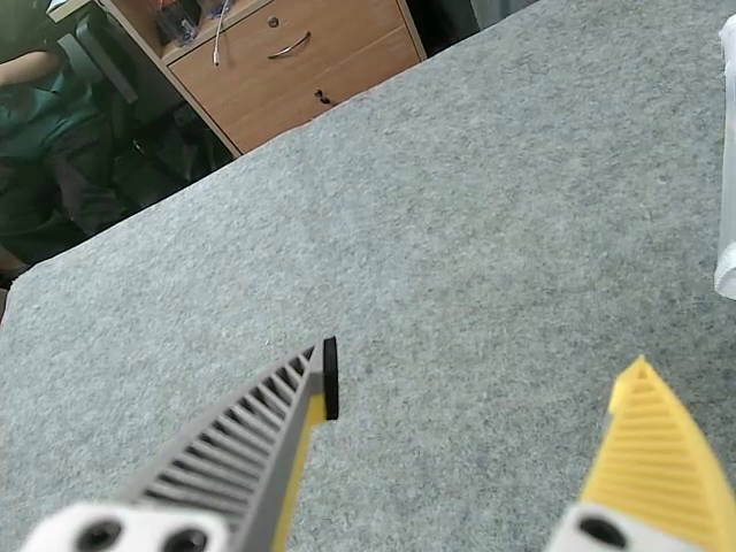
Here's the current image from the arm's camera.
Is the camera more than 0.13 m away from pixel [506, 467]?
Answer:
Yep.
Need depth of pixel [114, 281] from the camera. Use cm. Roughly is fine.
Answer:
About 54 cm.
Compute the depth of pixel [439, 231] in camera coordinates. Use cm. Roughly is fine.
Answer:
About 39 cm.
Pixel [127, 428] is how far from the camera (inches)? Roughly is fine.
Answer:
About 17 in.
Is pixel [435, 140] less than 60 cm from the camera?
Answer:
Yep.
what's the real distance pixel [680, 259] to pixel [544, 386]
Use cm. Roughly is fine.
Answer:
About 11 cm.
